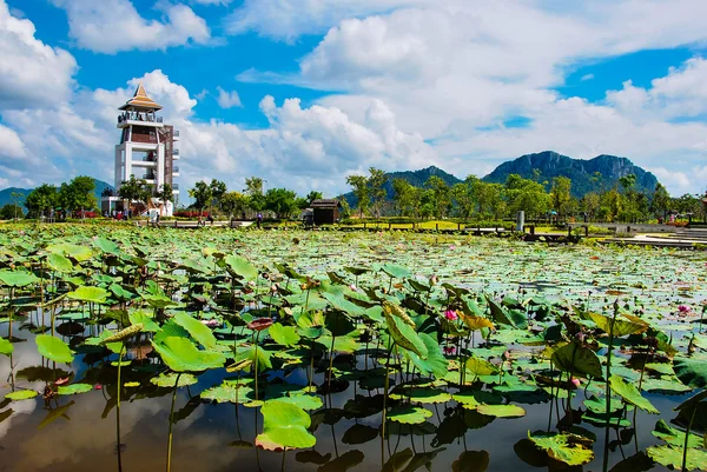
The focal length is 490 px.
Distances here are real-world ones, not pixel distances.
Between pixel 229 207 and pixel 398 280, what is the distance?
2062 inches

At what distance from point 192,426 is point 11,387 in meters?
1.30

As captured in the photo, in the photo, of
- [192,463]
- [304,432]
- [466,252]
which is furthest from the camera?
[466,252]

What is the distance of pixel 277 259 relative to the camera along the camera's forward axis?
976cm

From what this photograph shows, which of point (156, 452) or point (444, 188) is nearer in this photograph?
point (156, 452)

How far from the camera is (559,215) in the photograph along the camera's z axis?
5266 cm

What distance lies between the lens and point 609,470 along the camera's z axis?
2.15 m

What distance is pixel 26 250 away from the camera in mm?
6188

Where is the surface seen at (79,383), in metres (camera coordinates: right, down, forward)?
(-1.68, 0.91, 3.03)

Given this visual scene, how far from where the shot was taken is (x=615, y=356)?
11.8 ft

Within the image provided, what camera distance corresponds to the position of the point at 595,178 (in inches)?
2606

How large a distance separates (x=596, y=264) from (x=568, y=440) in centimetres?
906

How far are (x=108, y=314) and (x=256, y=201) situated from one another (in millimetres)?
53813

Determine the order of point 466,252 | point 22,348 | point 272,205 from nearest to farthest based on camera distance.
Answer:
point 22,348 < point 466,252 < point 272,205

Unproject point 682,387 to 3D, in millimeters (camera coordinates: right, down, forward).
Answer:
(1927, 889, 2887)

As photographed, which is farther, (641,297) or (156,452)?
(641,297)

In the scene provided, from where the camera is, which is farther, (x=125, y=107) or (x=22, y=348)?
(x=125, y=107)

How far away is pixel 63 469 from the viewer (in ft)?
6.75

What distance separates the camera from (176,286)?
6.28 meters

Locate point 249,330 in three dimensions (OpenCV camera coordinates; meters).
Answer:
(-0.78, 0.70, 3.67)

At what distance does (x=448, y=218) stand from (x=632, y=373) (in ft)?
202

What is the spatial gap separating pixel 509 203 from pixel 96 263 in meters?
54.3

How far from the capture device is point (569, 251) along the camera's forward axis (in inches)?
573
